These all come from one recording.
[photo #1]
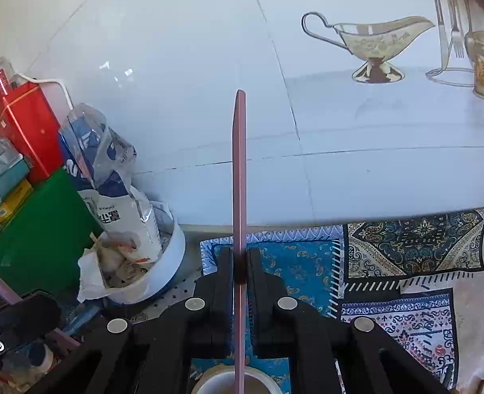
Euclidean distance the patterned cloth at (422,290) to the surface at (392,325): 0.068m
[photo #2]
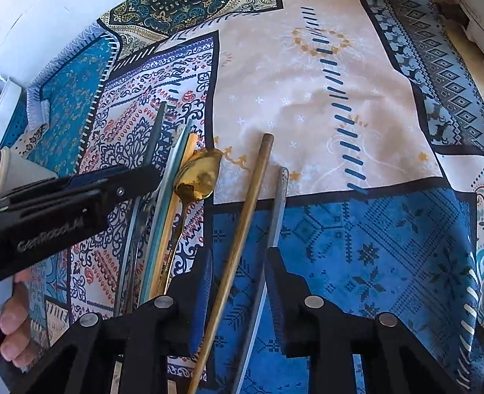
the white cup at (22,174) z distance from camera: 0.195m
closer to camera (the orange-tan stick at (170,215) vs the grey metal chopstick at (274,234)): the grey metal chopstick
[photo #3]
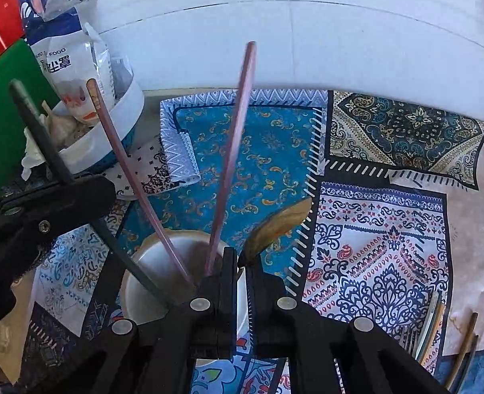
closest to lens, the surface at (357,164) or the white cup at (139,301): the white cup at (139,301)
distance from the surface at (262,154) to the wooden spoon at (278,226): 0.213m
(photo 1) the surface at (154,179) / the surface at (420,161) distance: 0.400m
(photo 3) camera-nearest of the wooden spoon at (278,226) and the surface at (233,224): the wooden spoon at (278,226)
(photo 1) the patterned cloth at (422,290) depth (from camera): 0.258m
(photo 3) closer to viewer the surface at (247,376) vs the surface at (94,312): the surface at (247,376)
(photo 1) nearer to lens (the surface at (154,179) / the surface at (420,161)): the surface at (420,161)
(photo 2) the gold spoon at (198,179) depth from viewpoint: 0.184m
